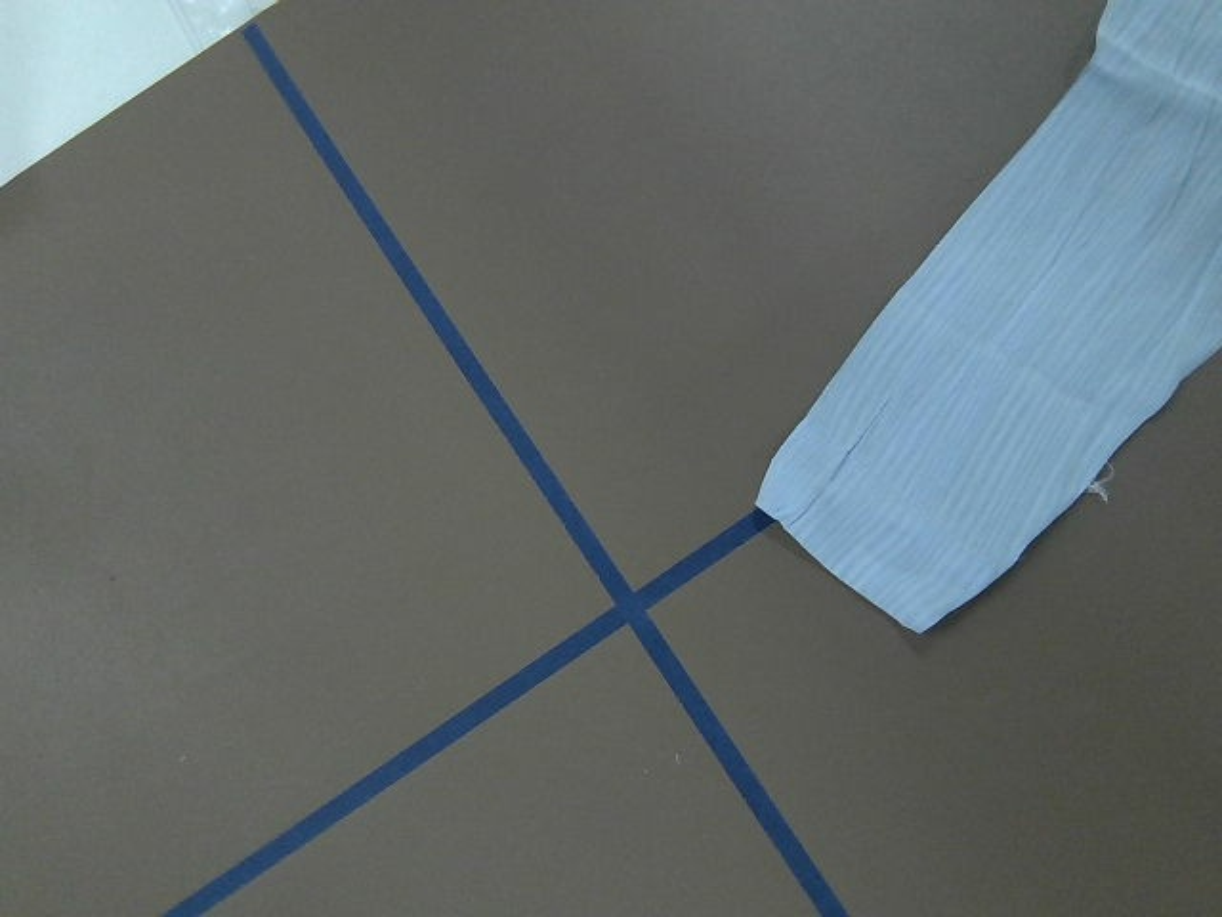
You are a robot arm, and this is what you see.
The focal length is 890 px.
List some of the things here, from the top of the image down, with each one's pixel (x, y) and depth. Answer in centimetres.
1. white plastic sheet: [65, 65], 51.5 cm
2. light blue cloth: [1064, 308], 42.3 cm

